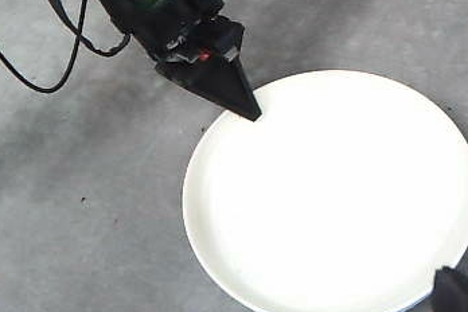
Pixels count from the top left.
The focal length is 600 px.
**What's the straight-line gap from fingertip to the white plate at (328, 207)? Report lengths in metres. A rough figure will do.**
0.34 m.

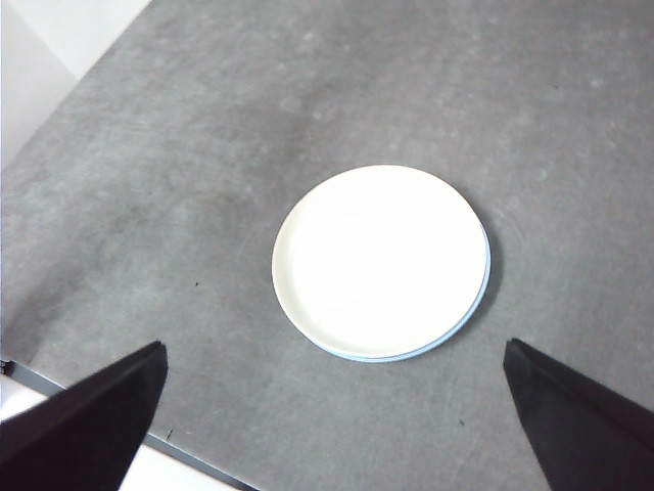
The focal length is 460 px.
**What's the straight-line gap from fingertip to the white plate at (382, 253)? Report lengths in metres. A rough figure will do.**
0.35 m.

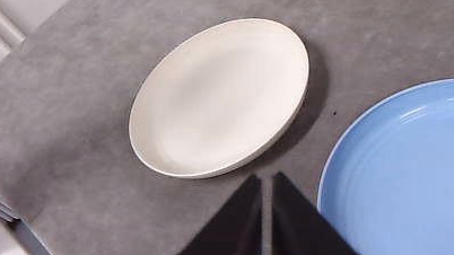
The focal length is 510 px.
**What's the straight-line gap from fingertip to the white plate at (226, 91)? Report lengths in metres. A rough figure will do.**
0.42 m.

